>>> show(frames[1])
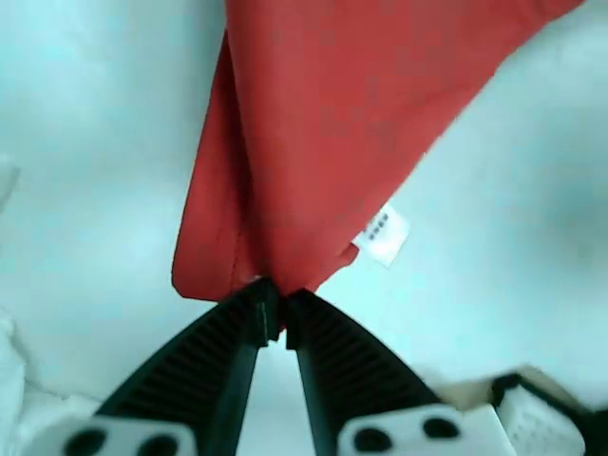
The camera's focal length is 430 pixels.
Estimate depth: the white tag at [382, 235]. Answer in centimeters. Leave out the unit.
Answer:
22.3
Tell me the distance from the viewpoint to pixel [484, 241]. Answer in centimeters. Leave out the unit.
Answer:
22.4
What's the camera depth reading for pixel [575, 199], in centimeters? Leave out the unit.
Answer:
21.6
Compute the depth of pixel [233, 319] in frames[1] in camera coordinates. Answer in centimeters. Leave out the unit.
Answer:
11.2
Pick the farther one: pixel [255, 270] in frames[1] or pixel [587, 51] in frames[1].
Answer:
pixel [587, 51] in frames[1]
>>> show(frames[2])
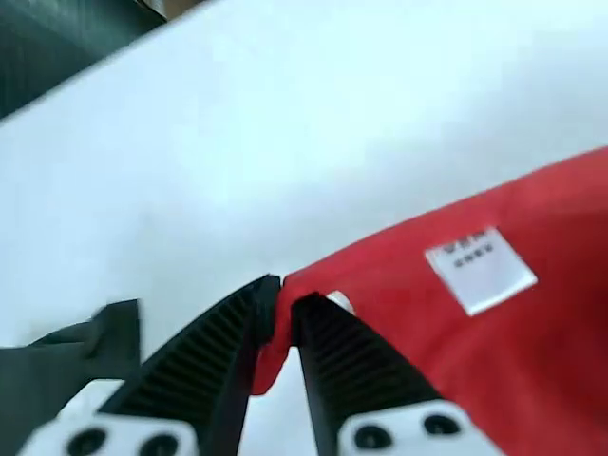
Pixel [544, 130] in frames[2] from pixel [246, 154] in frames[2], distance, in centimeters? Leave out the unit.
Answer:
19.1
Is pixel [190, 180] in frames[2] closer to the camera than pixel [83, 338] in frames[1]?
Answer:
no
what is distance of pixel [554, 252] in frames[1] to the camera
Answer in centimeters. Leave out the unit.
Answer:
22.7
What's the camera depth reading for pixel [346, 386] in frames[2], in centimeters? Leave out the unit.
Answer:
8.9
